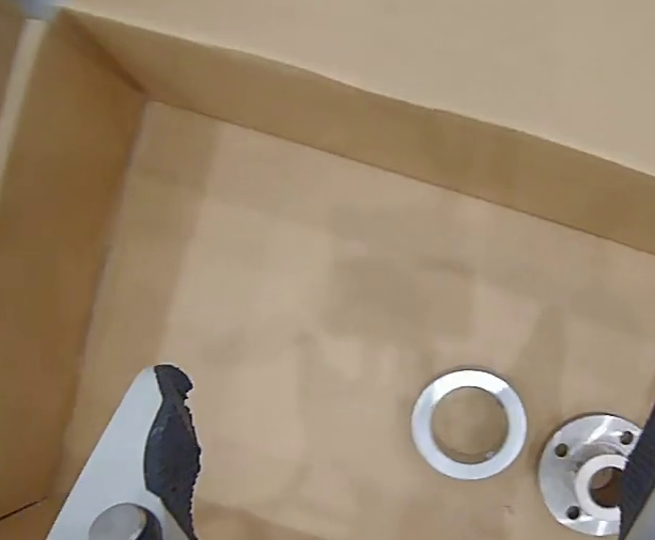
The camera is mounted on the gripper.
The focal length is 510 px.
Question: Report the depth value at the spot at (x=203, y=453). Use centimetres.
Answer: 25.6 cm

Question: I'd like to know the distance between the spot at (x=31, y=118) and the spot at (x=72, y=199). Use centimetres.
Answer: 3.7 cm

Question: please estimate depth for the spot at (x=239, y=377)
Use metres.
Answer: 0.253 m

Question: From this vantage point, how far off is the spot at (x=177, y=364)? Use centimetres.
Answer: 26.2 cm

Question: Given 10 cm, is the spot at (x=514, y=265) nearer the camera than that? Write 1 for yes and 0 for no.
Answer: 0

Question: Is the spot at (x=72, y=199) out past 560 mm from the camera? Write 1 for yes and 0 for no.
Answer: 0

